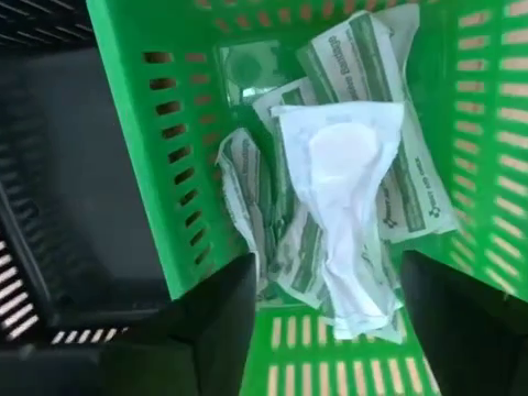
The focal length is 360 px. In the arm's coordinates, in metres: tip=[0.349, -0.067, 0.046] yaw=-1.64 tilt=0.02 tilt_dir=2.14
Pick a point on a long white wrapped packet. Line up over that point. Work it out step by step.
Long white wrapped packet: at (342, 209)
Where the gripper would land: (324, 250)
Error right in the image ≈ 0.006 m
Error up in the image ≈ 0.014 m
Image right, in the arm's axes = (cos(yaw), sin(yaw)) = (cos(-1.64), sin(-1.64)) = (-0.069, -0.998)
Image up, in the arm's axes = (-sin(yaw), cos(yaw)) = (0.998, -0.069)
Move = error right · image right + error up · image up = 0.006 · (-0.069, -0.998) + 0.014 · (0.998, -0.069) = (0.014, -0.007) m
Goal = tip + move = (0.349, -0.067) + (0.014, -0.007) = (0.363, -0.074) m
Length of the move = √(0.014² + (-0.007)²) = 0.016 m
Already lined up (within 0.02 m)? 0.016 < 0.02, so yes
